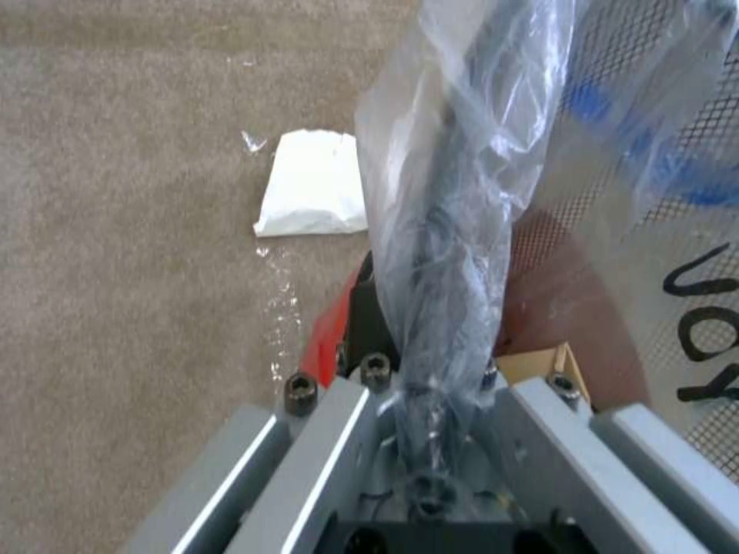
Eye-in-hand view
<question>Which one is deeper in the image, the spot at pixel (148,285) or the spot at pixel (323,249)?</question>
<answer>The spot at pixel (323,249).</answer>
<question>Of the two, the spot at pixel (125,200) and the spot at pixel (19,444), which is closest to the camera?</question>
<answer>The spot at pixel (19,444).</answer>
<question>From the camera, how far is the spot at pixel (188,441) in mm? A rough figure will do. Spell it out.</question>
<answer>Four hundred seventeen millimetres.</answer>
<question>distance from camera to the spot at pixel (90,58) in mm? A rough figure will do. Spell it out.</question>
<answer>Four hundred ninety-eight millimetres.</answer>
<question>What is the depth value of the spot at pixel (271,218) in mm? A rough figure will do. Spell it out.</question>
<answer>Four hundred eighty-two millimetres.</answer>
